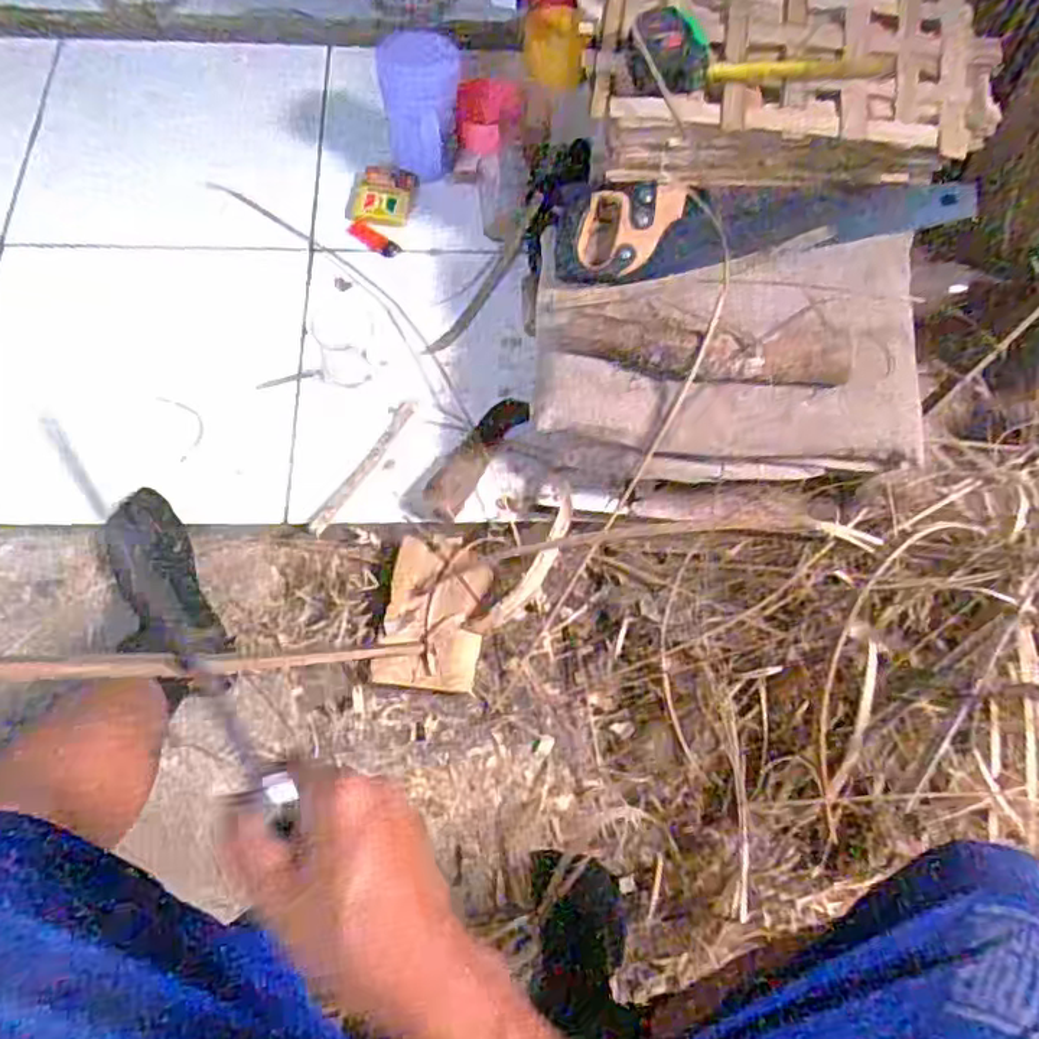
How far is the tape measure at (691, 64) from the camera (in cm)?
84.5
